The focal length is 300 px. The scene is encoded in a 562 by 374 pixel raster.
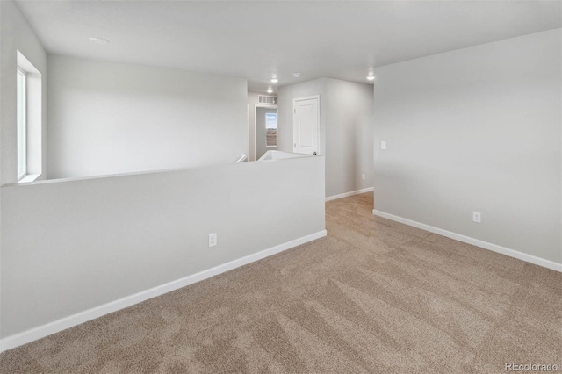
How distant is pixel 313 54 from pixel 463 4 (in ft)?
6.15

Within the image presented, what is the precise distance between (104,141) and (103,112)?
0.41 metres

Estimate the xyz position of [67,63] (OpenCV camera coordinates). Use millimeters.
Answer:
(-2839, -1638, 3951)

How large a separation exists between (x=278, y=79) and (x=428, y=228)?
3762 millimetres

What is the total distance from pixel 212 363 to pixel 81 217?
140 cm

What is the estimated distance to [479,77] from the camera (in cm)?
352

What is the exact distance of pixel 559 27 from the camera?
289 cm

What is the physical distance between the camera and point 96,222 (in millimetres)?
2250

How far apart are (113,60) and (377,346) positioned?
15.2 feet

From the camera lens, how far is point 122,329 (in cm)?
215

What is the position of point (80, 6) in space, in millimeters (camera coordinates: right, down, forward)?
(-1638, -1473, 2430)

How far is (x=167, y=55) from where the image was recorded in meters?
3.93

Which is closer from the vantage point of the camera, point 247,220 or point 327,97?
point 247,220

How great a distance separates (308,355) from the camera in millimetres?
1884

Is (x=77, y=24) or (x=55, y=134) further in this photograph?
(x=55, y=134)

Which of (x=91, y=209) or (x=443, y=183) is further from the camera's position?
(x=443, y=183)

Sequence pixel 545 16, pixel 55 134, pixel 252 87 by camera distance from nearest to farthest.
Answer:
1. pixel 545 16
2. pixel 55 134
3. pixel 252 87

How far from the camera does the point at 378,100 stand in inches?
188

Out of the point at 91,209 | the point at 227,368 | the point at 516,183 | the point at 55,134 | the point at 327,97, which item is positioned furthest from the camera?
the point at 327,97

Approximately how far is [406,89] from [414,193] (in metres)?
1.53

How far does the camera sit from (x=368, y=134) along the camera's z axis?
6641 millimetres

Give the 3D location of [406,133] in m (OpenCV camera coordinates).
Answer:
(1.87, -0.81, 4.44)

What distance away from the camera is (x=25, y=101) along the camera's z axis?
11.1 ft
